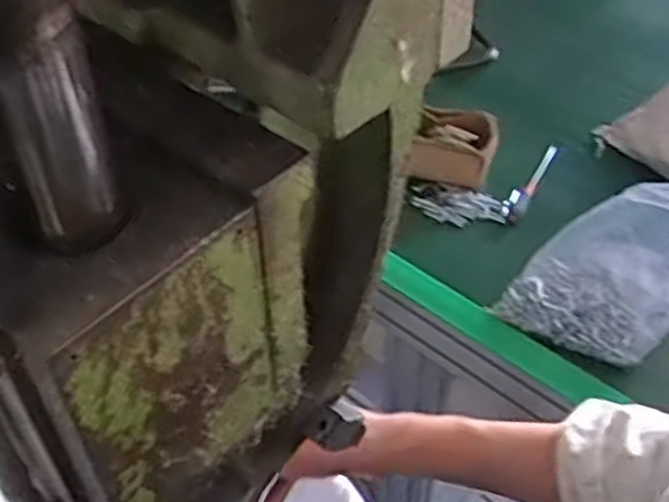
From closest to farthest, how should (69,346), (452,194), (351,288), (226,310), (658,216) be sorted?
(69,346)
(226,310)
(351,288)
(658,216)
(452,194)

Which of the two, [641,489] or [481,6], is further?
[481,6]

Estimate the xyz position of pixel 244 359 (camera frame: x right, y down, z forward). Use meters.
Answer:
(-0.033, 0.040, 0.301)

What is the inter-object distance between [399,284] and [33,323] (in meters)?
0.720

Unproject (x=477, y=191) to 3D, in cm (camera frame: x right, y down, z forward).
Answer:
(18.4, -7.6, 103.1)

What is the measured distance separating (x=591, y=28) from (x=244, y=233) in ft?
4.804

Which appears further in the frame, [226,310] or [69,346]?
[226,310]

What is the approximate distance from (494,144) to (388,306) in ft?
0.863

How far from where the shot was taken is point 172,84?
297 millimetres

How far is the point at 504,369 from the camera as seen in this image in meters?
0.872

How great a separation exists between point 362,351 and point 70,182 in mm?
917

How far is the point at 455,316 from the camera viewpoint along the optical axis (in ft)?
2.942

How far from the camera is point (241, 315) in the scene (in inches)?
11.20

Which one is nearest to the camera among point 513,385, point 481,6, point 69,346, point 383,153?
point 69,346

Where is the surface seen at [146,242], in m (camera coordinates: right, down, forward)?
(-0.058, -0.003, 0.250)

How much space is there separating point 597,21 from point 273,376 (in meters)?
1.428

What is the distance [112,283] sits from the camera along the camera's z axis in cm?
23.7

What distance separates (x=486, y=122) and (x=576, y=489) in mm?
644

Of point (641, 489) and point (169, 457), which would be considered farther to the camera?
point (641, 489)

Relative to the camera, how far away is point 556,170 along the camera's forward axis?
108.9 centimetres

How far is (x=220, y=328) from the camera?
27.9 cm

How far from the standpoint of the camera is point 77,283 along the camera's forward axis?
23.7cm

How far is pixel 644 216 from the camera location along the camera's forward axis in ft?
2.648
